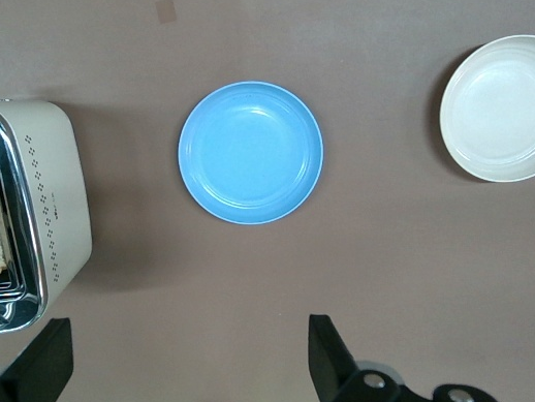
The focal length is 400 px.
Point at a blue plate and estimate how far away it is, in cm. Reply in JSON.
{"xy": [250, 147], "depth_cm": 56.2}
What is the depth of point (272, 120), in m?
0.554
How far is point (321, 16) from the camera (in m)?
0.540
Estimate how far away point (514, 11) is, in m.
0.539
